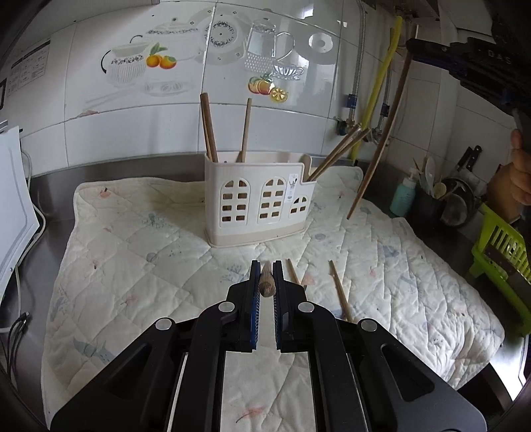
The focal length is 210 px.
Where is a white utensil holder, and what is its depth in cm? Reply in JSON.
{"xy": [257, 200], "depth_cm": 31.2}
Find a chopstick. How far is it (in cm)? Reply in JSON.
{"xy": [205, 105], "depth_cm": 19.9}
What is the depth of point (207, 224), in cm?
33.3
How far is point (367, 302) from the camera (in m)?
0.257
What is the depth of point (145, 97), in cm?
30.6
